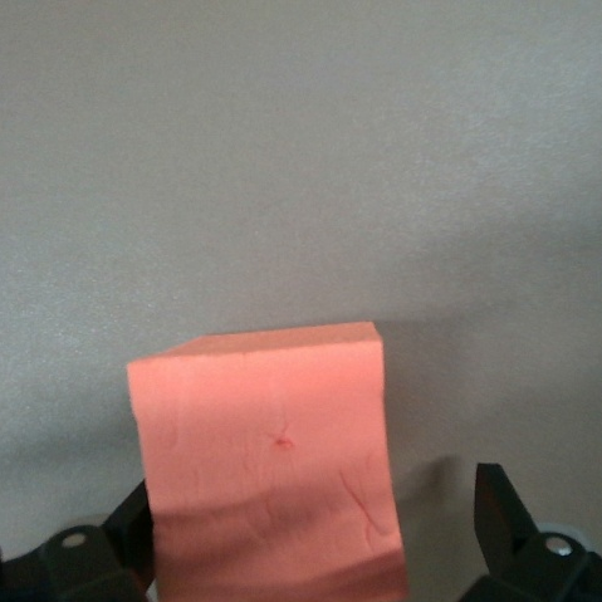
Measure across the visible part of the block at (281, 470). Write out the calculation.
Real size ≈ 5.6 cm
Endpoints: (146, 484), (388, 460)
Size in pixels = √((388 − 146)² + (484 − 460)²) = 243 px
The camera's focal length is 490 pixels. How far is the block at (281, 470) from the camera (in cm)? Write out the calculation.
Distance from the camera = focal length × real size / size in pixels = 490 × 5.6 / 243 = 11.3 cm
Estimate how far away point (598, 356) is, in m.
0.17
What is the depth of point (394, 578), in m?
0.12
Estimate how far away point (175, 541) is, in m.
0.11
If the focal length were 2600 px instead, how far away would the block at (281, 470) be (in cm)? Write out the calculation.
Distance from the camera = focal length × real size / size in pixels = 2600 × 5.6 / 243 = 59.9 cm
